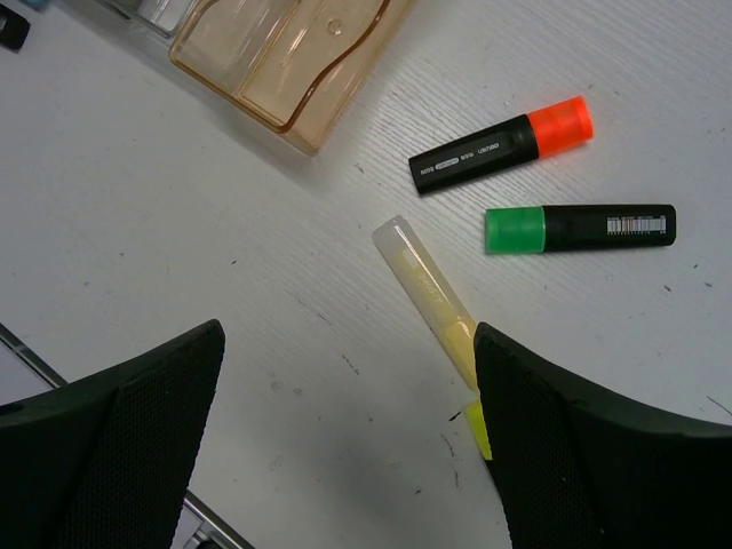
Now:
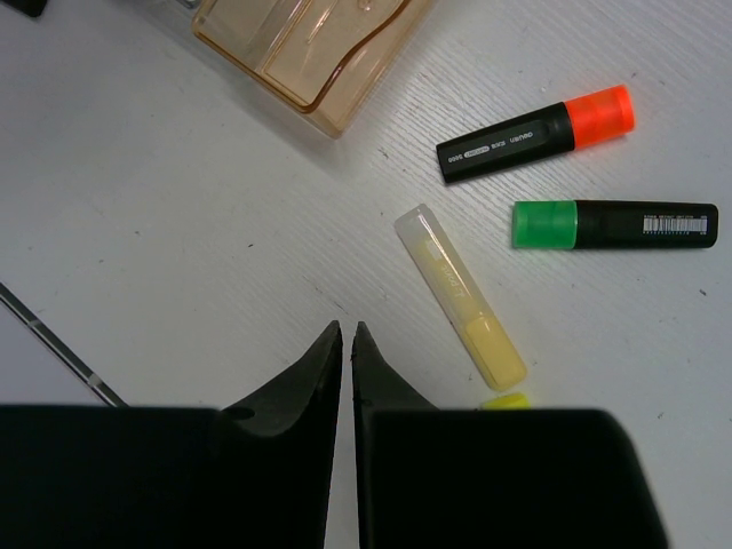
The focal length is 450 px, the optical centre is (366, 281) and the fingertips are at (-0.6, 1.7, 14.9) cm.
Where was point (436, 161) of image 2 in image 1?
[409, 174]
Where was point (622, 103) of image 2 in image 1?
[580, 113]
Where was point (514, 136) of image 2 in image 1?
[481, 148]
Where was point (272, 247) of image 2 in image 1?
[255, 263]
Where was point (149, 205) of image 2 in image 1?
[132, 227]
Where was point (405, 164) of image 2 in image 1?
[380, 177]
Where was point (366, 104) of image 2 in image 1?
[340, 122]
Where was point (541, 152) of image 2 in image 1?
[508, 162]
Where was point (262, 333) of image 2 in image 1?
[248, 347]
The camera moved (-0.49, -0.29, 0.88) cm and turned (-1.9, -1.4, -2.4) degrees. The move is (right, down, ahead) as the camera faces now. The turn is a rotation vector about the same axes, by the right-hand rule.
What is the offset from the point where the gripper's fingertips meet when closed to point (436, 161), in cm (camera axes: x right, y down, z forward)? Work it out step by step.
Match in image 1: (409, 174)
Lens distortion: small, but there's too little parallax to triangulate reliably
Depth: about 26.9 cm
Right of the camera = (x - centre x) * depth / focal length = (436 - 366) * 26.9 / 450 = 4.2 cm
Down from the camera = (y - centre y) * depth / focal length = (161 - 281) * 26.9 / 450 = -7.2 cm
From the fingertips = (right, down, depth) - fingertips = (4.2, -7.2, 26.9) - (-0.6, 1.7, 14.9) = (4.8, -8.9, 12.0) cm
Between the fingers? no
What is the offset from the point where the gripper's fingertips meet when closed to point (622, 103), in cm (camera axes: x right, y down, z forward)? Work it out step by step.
Match in image 1: (580, 113)
Lens distortion: small
With the camera's turn undone = (580, 113) rotated by (1.9, 1.4, 2.4) degrees = (604, 103)
Disparity in x = 604 - 622 = -18 px
Pixels from centre = 604 - 366 = 238 px
Depth = (focal length * move right - pixels from centre * move ahead) / disparity = (450 * (-0.49) - 238 * 0.88) / (-18) = (-220.5 - 209.44) / (-18) = -429.94 / (-18) = 23.9 cm
Right of the camera: about 13.9 cm
Down from the camera: about -9.6 cm
From the fingertips = (right, down, depth) - fingertips = (13.9, -9.6, 23.9) - (-0.6, 1.7, 14.9) = (14.5, -11.3, 9.0) cm
Between the fingers? no
